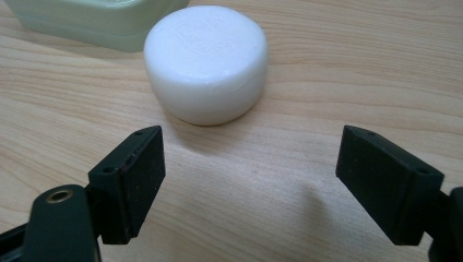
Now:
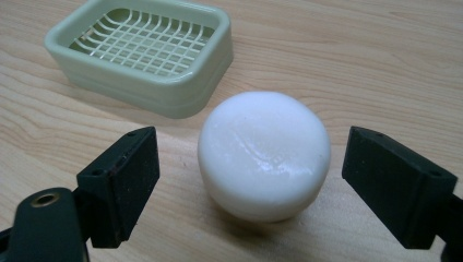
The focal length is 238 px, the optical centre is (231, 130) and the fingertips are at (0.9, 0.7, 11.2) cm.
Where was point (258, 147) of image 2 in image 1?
[197, 45]
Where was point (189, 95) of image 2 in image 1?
[142, 22]
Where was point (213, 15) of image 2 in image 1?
out of view
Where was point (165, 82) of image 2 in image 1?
[116, 6]
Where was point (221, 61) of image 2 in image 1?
out of view
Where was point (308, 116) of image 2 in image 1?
[246, 20]
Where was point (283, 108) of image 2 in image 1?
[223, 15]
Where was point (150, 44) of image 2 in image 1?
out of view
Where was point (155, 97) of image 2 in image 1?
[108, 27]
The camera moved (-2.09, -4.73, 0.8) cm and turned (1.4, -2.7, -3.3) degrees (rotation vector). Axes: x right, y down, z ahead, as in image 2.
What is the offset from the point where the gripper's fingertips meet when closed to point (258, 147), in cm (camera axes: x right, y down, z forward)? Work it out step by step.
Match in image 1: (197, 45)
Lens distortion: small
Corrected for the turn = (197, 45) rotated by (-1.4, 2.7, 3.3) degrees = (213, 50)
Disparity in y = 50 − 147 = -97 px
Pixels from centre = 50 − 130 = -80 px
Depth = (focal length × move down − pixels from centre × move ahead) ÷ disparity = (238 × (-4.73) − (-80) × 0.8) ÷ (-97) = (-1125.74 − (-64)) ÷ (-97) = -1061.74 ÷ (-97) = 10.9 cm
Right of the camera = (x − centre x) × depth ÷ focal length = (258 − 231) × 10.9 ÷ 238 = 1.2 cm
Down from the camera = (y − centre y) × depth ÷ focal length = (147 − 130) × 10.9 ÷ 238 = 0.8 cm
Offset = (right, down, depth) − fingertips = (1.2, 0.8, 10.9) − (0.9, 0.7, 11.2) = (0.3, 0.1, -0.3) cm
Between the fingers? yes
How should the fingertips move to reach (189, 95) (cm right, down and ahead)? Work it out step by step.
Match in image 1: (142, 22)
Lens distortion: small
Corrected for the turn = (142, 22) rotated by (-1.4, 2.7, 3.3) degrees = (161, 26)
Disparity in y = 26 − 95 = -69 px
Pixels from centre = 26 − 130 = -104 px
Depth = (focal length × move down − pixels from centre × move ahead) ÷ disparity = (238 × (-4.73) − (-104) × 0.8) ÷ (-69) = (-1125.74 − (-83.2)) ÷ (-69) = -1042.54 ÷ (-69) = 15.1 cm
Right of the camera = (x − centre x) × depth ÷ focal length = (189 − 231) × 15.1 ÷ 238 = -2.7 cm
Down from the camera = (y − centre y) × depth ÷ focal length = (95 − 130) × 15.1 ÷ 238 = -2.2 cm
Offset = (right, down, depth) − fingertips = (-2.7, -2.2, 15.1) − (0.9, 0.7, 11.2) = (-3.6, -2.9, 3.9) cm
Between the fingers? no
